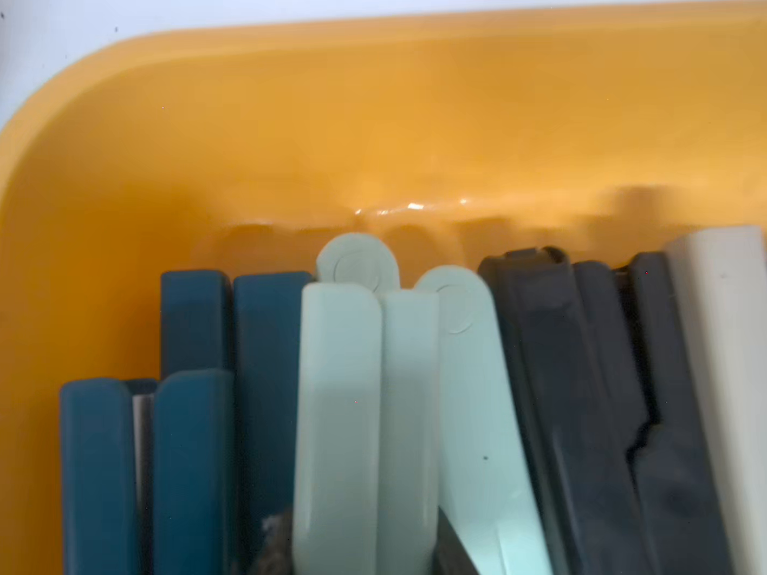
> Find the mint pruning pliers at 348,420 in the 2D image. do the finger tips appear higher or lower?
Lower
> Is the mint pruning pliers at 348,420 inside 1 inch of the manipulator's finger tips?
No
